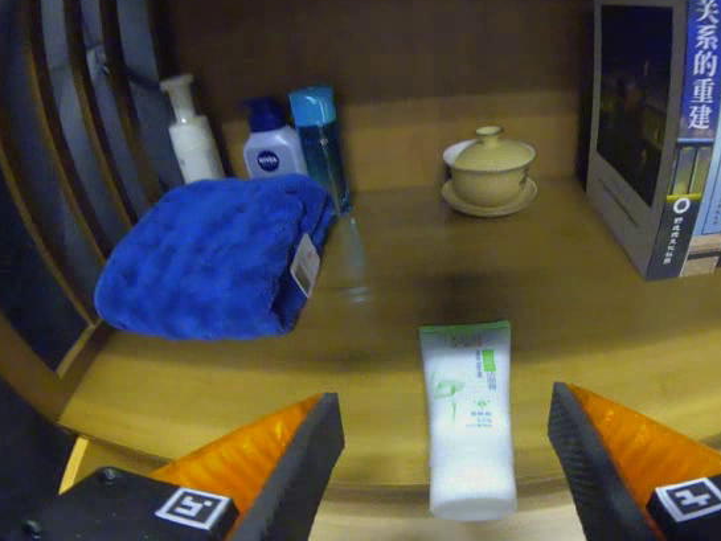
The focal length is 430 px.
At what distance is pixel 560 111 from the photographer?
425 mm

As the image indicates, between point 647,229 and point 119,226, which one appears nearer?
point 647,229

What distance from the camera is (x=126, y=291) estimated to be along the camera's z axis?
330 millimetres

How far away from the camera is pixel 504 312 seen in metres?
0.313

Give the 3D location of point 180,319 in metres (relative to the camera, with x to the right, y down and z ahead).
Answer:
(-0.141, 0.045, 0.315)

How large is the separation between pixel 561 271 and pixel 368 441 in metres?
0.222

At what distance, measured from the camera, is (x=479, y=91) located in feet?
1.397

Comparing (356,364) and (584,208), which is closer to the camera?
(356,364)

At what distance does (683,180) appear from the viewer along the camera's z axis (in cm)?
23.8

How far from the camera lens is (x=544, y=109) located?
0.427 meters

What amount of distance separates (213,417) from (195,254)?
0.150 metres

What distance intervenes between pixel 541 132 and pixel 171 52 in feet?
1.518

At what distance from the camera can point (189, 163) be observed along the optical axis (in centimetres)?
45.8

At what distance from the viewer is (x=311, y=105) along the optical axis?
39.5 cm

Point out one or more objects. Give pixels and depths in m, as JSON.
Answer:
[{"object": "wooden countertop", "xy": [647, 345], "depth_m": 0.250}, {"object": "folded blue towel", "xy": [209, 259], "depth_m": 0.334}, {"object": "saucer", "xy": [490, 212], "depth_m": 0.413}]

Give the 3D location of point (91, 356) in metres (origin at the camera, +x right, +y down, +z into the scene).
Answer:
(-0.249, 0.094, 0.333)

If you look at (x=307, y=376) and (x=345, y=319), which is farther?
(x=345, y=319)

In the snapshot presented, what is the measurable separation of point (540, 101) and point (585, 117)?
6.1cm
